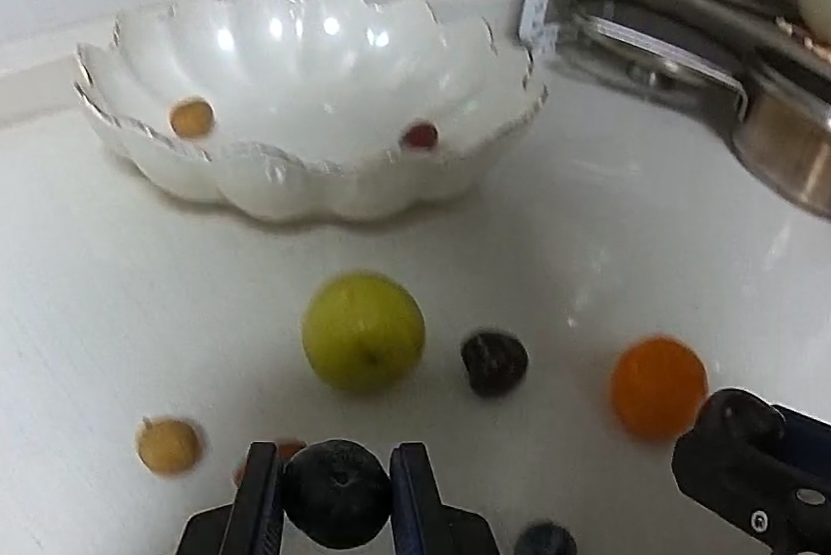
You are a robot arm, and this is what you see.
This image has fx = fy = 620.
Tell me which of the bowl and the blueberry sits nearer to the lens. blueberry
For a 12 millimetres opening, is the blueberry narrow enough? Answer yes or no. no
